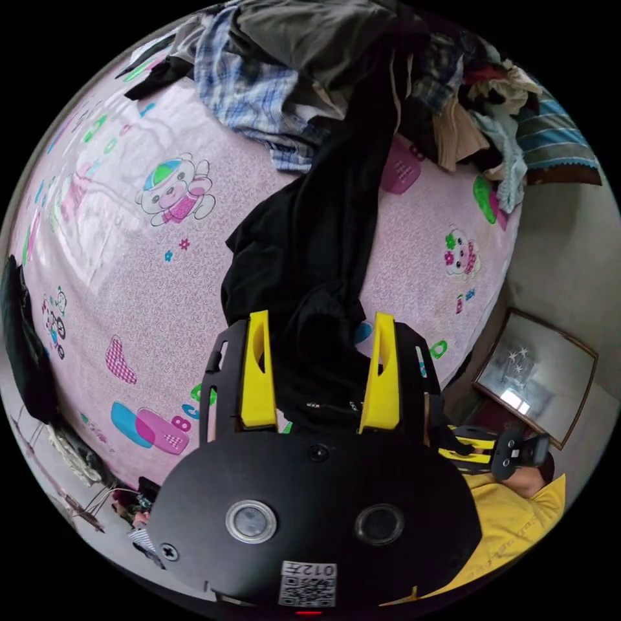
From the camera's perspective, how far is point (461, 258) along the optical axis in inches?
13.00

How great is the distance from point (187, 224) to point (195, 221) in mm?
14

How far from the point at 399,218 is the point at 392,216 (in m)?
0.02

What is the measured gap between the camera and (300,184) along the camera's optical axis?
23.6cm

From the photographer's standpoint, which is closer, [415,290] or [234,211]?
[234,211]

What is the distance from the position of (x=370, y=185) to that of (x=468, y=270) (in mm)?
329

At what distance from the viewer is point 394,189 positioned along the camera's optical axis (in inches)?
10.62

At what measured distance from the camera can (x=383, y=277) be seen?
0.30m

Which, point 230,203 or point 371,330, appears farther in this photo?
point 371,330

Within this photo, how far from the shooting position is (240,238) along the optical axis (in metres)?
0.23

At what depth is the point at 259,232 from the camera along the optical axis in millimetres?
240

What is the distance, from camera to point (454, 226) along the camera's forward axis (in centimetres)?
31.1

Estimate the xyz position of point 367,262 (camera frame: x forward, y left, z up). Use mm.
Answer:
(286, -92, 88)

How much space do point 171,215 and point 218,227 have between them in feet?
0.30

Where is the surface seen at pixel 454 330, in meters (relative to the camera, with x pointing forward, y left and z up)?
(0.363, -0.346, -0.035)

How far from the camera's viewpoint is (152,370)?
0.847ft

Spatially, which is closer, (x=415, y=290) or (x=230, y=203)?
(x=230, y=203)

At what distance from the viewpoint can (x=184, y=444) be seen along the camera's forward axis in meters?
0.32

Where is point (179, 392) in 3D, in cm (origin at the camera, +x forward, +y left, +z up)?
(27.8, 25.7, -14.9)

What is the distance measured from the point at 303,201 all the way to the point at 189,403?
40.9 cm

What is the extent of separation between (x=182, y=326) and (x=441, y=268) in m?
0.51
